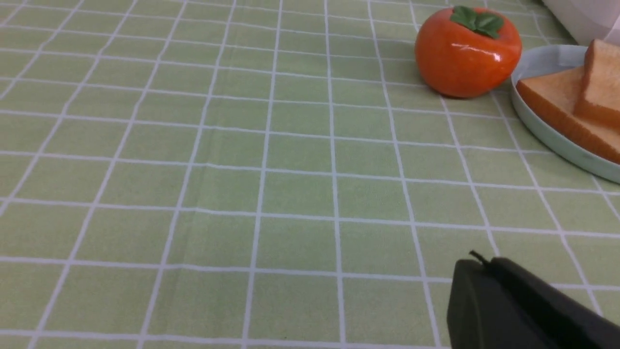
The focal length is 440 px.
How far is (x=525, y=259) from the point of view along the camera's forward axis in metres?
0.255

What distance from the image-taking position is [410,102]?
356 mm

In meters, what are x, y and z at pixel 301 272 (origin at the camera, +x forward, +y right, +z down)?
(0.231, -0.006, 0.049)

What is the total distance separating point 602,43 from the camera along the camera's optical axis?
0.394 m

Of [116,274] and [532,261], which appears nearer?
[116,274]

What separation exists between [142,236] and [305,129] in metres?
0.136

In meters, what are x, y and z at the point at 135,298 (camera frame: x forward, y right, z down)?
(0.211, -0.085, 0.057)

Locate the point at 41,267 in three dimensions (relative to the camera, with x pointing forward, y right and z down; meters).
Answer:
(0.217, -0.134, 0.043)

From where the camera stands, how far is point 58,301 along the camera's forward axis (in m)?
0.206

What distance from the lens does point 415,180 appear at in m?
0.292

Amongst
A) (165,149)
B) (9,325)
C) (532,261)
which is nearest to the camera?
(9,325)

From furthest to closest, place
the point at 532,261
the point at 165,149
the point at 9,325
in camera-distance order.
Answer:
the point at 165,149
the point at 532,261
the point at 9,325

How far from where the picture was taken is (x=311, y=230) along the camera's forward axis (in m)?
0.252

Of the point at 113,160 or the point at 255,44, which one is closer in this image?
the point at 113,160

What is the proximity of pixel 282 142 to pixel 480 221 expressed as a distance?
5.47 inches

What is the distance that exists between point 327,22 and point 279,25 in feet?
0.165

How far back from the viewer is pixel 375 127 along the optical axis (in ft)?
1.075

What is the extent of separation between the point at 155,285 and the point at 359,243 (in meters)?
0.110

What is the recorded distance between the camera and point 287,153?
0.296m

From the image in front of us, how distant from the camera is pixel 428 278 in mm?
238

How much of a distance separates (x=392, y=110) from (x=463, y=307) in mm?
257

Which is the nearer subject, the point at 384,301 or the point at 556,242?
the point at 384,301

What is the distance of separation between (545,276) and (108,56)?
35.0cm
